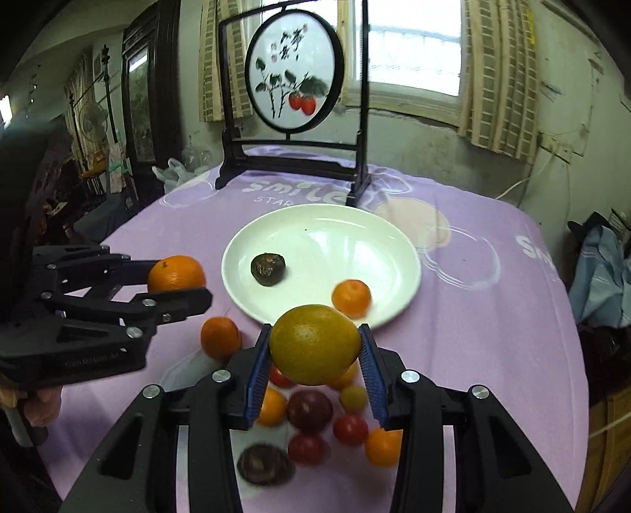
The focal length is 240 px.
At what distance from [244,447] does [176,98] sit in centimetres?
177.7

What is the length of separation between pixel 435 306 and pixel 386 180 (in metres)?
0.369

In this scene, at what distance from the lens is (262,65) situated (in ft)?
1.316

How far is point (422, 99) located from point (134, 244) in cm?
110.9

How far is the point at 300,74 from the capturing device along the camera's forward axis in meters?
0.360

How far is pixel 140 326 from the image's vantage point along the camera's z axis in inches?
3.41

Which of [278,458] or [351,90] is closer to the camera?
[278,458]

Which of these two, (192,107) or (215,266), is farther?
(192,107)

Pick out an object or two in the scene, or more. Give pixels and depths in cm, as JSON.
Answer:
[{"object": "yellow-green round fruit", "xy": [314, 344], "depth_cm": 9.4}]

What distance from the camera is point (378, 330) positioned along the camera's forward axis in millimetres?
260

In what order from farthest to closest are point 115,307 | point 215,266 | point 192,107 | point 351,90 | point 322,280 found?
point 192,107, point 351,90, point 215,266, point 322,280, point 115,307

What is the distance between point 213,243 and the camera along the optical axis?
14.93 inches

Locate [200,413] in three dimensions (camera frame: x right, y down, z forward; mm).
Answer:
(-33, 41, 54)

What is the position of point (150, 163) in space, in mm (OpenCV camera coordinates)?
(-1146, -725, 1268)

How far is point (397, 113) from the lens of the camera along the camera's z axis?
2.759ft

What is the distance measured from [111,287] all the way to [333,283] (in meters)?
0.244

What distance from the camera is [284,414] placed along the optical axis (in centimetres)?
17.8

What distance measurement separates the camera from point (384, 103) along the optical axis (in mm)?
837
